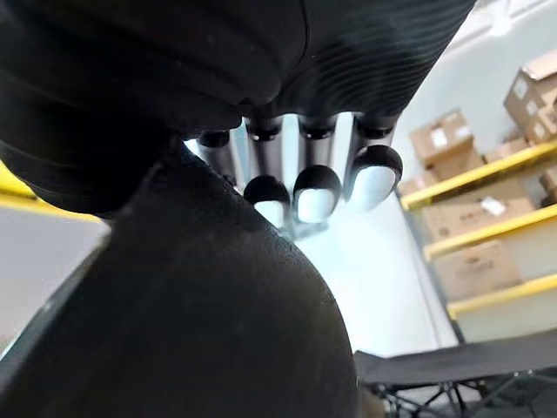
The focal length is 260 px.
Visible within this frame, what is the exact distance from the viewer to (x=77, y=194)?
6.2cm

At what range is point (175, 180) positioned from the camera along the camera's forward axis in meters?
0.066

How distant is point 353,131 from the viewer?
111 millimetres

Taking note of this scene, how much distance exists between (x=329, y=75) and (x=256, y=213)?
4.4 centimetres

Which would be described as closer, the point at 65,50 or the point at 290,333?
the point at 65,50

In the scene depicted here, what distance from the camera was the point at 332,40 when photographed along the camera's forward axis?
6.1cm

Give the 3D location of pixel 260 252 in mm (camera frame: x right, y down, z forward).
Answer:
(-3, 9, 74)

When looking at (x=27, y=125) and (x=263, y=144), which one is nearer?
(x=27, y=125)

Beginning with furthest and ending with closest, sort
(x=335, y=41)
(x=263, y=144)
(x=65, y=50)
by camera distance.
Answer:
1. (x=263, y=144)
2. (x=335, y=41)
3. (x=65, y=50)

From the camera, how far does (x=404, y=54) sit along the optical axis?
6.8 cm

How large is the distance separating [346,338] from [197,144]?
0.305 feet

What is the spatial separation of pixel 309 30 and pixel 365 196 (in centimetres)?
8.1

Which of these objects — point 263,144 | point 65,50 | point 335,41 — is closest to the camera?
point 65,50

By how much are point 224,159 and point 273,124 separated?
0.087 ft

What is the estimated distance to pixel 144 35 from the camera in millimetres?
42

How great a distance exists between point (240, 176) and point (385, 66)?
8.2 centimetres

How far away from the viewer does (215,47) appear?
0.158 ft

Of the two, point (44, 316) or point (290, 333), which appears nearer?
point (44, 316)

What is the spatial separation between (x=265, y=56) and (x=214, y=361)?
0.063 metres

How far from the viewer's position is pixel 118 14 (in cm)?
3.9

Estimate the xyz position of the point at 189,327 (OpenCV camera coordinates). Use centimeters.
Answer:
(-1.6, 2.1, 5.2)

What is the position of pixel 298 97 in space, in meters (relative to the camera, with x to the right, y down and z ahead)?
(0.008, -0.036, 0.078)

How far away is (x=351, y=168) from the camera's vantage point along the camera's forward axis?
11.9 cm
